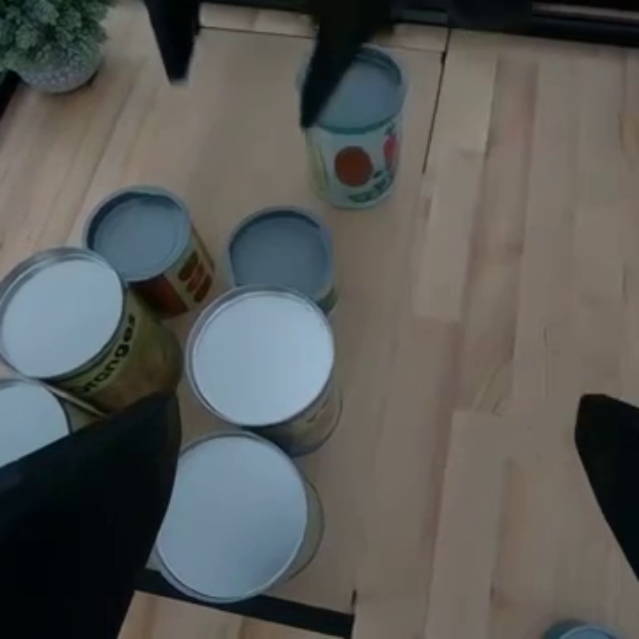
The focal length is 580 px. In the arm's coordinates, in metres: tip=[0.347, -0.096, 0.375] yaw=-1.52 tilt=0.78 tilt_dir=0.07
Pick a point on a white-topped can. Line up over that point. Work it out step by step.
White-topped can: pixel (260, 338)
Going straight down, the gripper lands at: (363, 535)
Error right in the picture ≈ -0.050 m
Error up in the picture ≈ 0.079 m
Picture right, in the arm's axes = (cos(yaw), sin(yaw)) = (cos(-1.52), sin(-1.52)) = (0.051, -0.999)
Picture up, in the arm's axes = (-sin(yaw), cos(yaw)) = (0.999, 0.051)
Move = error right · picture right + error up · picture up = -0.050 · (0.051, -0.999) + 0.079 · (0.999, 0.051) = (0.076, 0.054) m
Target = tip + move = (0.347, -0.096) + (0.076, 0.054) = (0.423, -0.042) m
Distance to move = √(0.076² + 0.054²) = 0.093 m
Lined up before moving (within 0.02 m)? 0.093 ≥ 0.02, so no
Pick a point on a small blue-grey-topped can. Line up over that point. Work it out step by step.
Small blue-grey-topped can: pixel (281, 247)
Going straight down, the gripper lands at: (363, 535)
Error right in the picture ≈ -0.046 m
Error up in the picture ≈ 0.151 m
Picture right, in the arm's axes = (cos(yaw), sin(yaw)) = (cos(-1.52), sin(-1.52)) = (0.051, -0.999)
Picture up, in the arm's axes = (-sin(yaw), cos(yaw)) = (0.999, 0.051)
Move = error right · picture right + error up · picture up = -0.046 · (0.051, -0.999) + 0.151 · (0.999, 0.051) = (0.149, 0.054) m
Target = tip + move = (0.347, -0.096) + (0.149, 0.054) = (0.496, -0.042) m
Distance to move = √(0.149² + 0.054²) = 0.158 m
Lined up before moving (within 0.02 m)? 0.158 ≥ 0.02, so no
